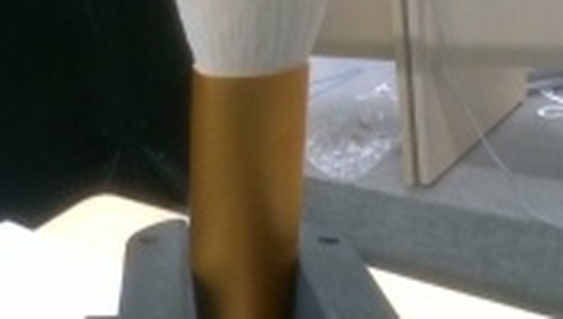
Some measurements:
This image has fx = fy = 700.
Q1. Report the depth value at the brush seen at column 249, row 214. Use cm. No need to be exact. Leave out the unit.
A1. 9

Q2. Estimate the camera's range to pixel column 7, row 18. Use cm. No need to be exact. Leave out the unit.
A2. 123

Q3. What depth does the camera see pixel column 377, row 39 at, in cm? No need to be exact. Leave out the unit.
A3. 176

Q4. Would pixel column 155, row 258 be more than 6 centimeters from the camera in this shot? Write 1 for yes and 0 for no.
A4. 1

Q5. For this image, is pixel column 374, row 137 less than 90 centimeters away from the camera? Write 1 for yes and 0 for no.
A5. 0

